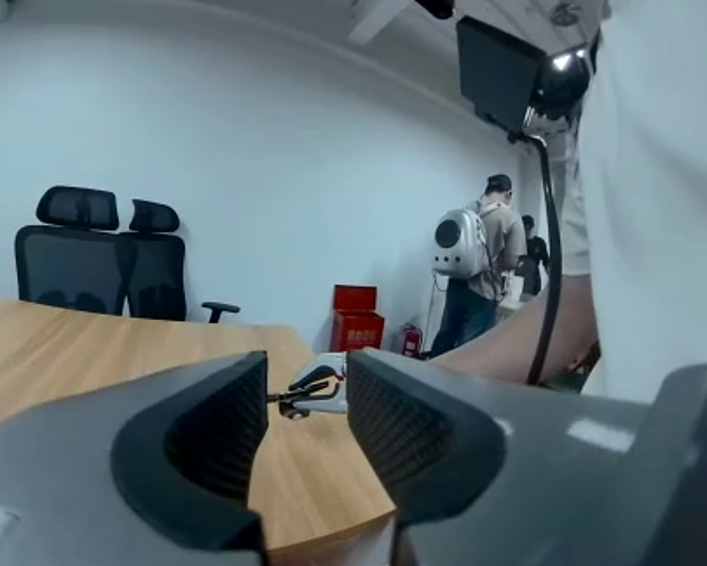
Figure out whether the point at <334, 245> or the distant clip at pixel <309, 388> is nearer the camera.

Between the point at <334, 245> and the distant clip at pixel <309, 388>, the nearer to the camera turns out to be the distant clip at pixel <309, 388>.

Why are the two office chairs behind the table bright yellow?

The two office chairs are actually black, not yellow.

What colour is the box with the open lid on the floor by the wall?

Red.

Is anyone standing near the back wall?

Yes, there is.

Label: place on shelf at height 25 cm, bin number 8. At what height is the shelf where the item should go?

The shelf is at a height of 25 cm.

